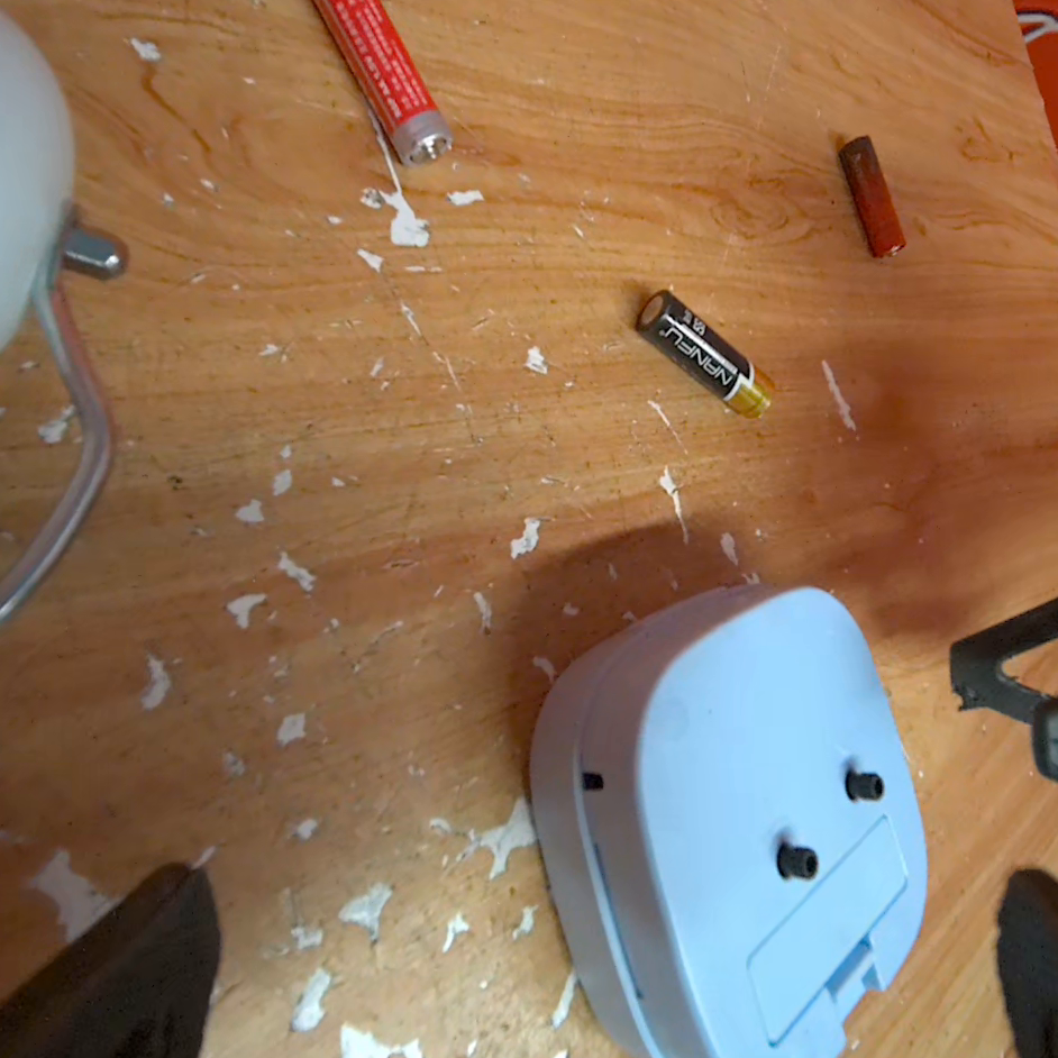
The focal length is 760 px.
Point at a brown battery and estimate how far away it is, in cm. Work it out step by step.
Position in the image: (862, 162)
Opposite edges: (853, 140), (891, 254)
Size in the image = √((891 − 853)² + (254 − 140)²) = 120 px
Real size ≈ 4.9 cm
Distance from the camera = focal length × real size ÷ size in the image = 760 × 4.9 ÷ 120 = 31.0 cm
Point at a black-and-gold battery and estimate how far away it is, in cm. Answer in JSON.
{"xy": [666, 321], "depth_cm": 21.7}
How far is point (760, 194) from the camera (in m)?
0.286
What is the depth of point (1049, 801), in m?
0.328
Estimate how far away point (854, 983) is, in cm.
16.5
